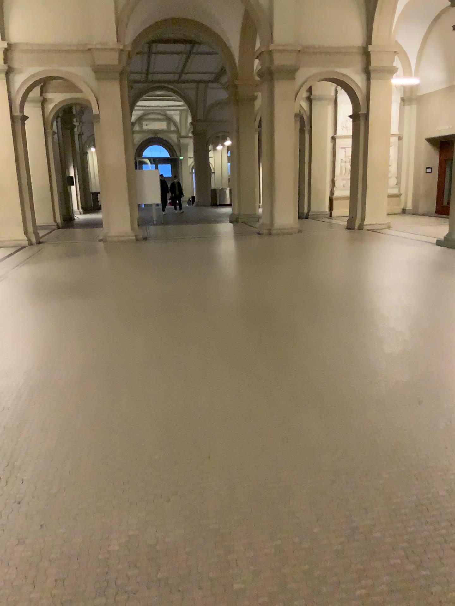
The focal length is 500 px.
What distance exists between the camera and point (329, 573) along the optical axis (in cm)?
192

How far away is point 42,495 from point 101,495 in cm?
30

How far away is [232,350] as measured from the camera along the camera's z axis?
4.54 metres

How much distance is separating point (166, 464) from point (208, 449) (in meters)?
0.26

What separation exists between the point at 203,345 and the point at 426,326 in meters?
2.22

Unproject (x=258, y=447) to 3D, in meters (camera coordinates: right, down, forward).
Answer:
(0.18, 0.86, 2.85)

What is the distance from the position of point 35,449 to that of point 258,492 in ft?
4.37

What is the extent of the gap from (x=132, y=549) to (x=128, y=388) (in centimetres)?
172

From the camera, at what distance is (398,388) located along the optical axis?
11.8 ft

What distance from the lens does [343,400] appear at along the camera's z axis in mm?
3430

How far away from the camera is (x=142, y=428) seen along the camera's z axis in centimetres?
309

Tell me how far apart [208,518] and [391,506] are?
33.0 inches

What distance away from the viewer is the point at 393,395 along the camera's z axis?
3.48 m

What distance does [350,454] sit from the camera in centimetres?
275

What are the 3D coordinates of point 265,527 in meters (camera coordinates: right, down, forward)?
(0.17, 1.01, 2.19)

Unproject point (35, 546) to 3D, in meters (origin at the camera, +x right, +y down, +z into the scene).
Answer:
(-0.81, 1.06, 2.12)

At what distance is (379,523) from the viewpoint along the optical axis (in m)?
2.20

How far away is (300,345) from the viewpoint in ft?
15.0
